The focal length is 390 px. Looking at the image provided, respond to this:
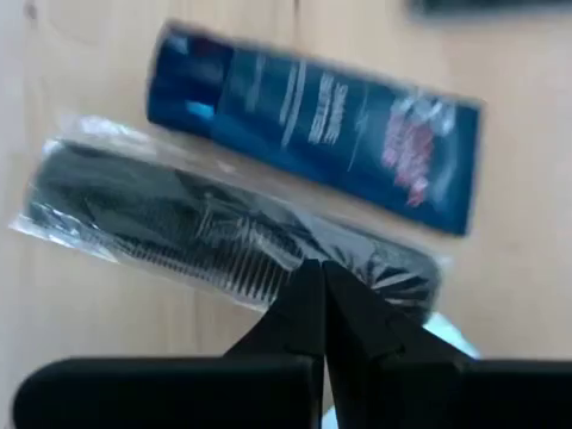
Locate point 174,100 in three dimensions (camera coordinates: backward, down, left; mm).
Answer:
(-107, -32, 31)

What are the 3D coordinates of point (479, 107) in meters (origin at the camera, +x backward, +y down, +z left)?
(-0.137, -0.038, -0.069)

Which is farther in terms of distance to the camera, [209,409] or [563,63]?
[563,63]

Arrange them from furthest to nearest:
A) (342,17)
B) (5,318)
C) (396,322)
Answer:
(342,17) > (5,318) > (396,322)

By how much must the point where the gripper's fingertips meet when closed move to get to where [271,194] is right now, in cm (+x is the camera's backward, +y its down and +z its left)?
(-1.6, -2.4, 1.6)

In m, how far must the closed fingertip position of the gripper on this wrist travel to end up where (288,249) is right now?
0.016

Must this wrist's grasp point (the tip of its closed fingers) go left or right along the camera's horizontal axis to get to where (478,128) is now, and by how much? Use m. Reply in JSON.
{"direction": "right", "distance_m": 0.054}

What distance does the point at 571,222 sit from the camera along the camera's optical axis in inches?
5.26

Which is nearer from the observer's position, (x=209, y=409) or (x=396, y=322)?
(x=209, y=409)

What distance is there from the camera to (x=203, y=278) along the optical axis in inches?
4.62

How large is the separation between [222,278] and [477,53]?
121mm

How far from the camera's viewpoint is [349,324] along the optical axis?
0.238ft

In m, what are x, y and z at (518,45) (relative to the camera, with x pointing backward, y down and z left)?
(-0.142, -0.063, -0.087)

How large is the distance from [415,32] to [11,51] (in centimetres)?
13.8

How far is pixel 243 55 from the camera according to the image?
110 mm

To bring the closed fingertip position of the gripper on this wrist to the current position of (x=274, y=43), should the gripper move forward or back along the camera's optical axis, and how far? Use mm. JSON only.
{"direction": "forward", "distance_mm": 25}

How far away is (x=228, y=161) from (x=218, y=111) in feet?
0.064

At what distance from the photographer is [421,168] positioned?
0.392 feet

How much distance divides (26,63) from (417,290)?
0.477 feet

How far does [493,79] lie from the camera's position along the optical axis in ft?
0.456

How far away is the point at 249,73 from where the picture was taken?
0.110 metres

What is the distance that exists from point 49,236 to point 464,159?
0.428 feet

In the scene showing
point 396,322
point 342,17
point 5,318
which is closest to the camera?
point 396,322

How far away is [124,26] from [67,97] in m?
0.031

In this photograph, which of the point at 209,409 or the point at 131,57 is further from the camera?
the point at 131,57

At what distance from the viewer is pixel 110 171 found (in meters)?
0.119

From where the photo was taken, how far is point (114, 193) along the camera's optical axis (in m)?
0.118
